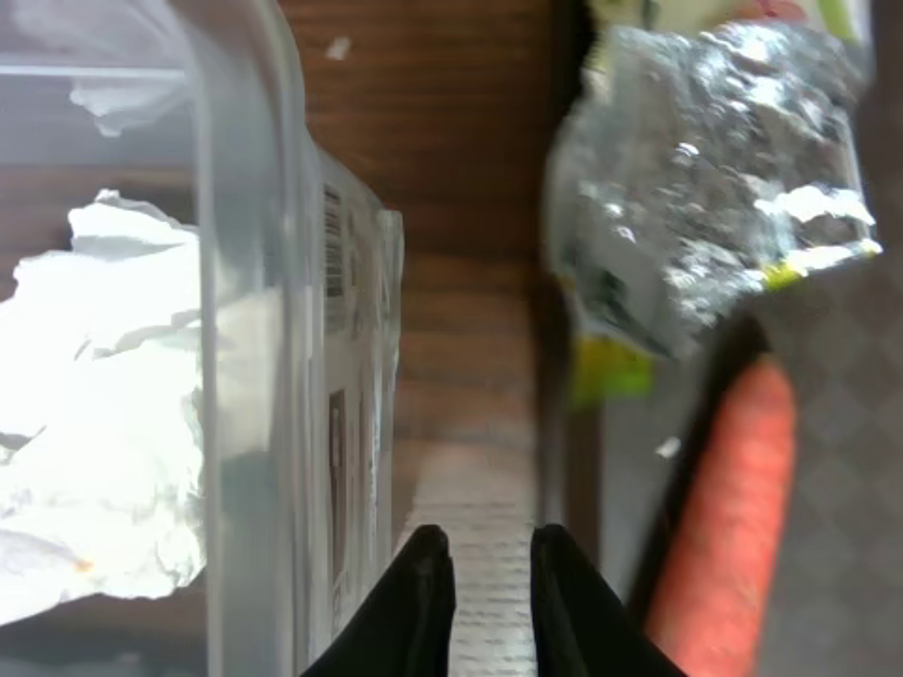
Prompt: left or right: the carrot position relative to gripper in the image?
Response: Right.

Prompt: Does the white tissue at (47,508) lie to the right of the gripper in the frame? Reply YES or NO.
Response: NO.

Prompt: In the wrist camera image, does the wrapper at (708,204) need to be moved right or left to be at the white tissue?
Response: Left.

